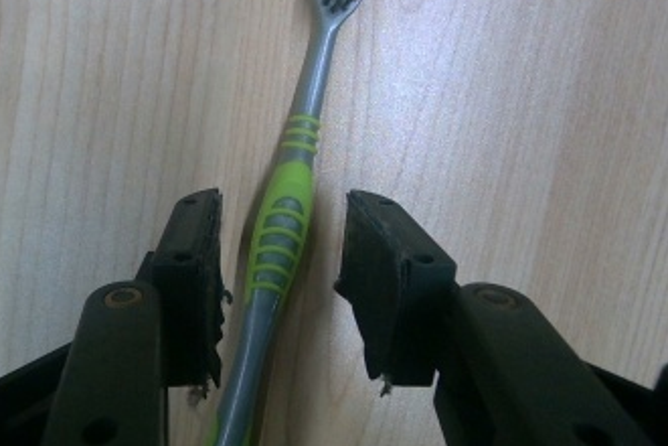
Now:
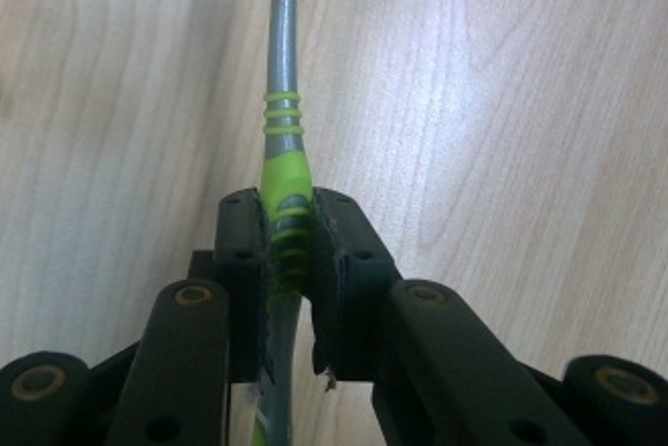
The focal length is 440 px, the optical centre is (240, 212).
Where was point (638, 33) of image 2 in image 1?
out of view
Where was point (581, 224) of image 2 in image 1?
[551, 182]
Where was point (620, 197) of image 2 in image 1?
[594, 146]
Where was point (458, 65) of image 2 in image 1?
[385, 8]
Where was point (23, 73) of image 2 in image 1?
out of view
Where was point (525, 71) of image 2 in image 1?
[466, 7]
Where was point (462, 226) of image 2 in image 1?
[409, 198]
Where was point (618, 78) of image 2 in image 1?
[578, 2]
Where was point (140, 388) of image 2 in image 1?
on the gripper
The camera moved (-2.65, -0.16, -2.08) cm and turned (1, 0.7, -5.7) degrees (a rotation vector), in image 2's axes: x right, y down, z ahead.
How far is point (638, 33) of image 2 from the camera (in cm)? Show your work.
In image 1: out of view, so can't triangulate
Estimated depth: about 13.4 cm
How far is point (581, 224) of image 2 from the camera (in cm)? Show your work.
In image 1: (551, 182)
Lens distortion: small
Without the rotation = (551, 182) rotated by (-1, -0.7, 5.7) degrees = (544, 220)
Disparity in x = 544 - 581 = -37 px
Pixels from centre = 544 - 240 = 304 px
Depth = (focal length * move right - pixels from centre * move ahead) / disparity = (440 * (-2.65) - 304 * (-2.08)) / (-37) = (-1166 - (-632.32)) / (-37) = -533.68 / (-37) = 14.4 cm
